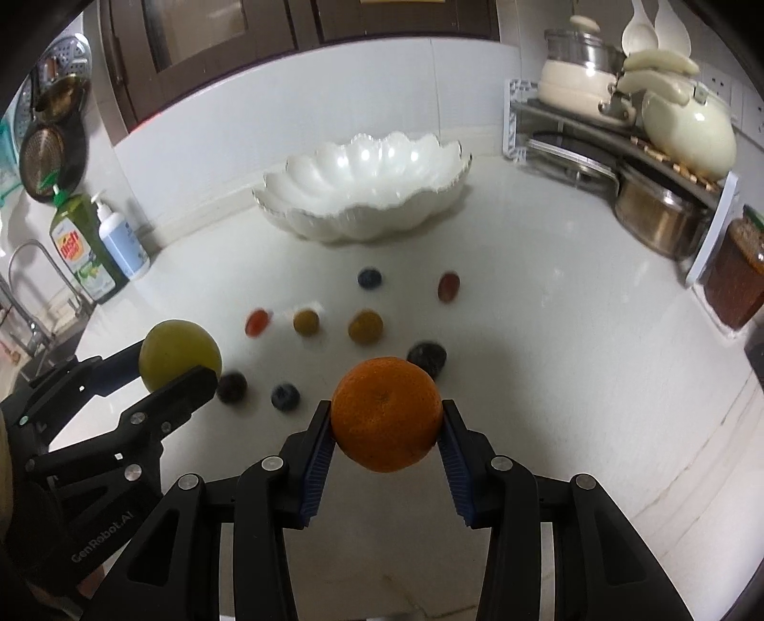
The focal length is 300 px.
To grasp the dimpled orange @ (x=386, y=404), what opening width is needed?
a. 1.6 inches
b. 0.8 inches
a
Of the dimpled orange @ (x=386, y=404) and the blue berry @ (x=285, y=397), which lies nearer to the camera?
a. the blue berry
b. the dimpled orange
b
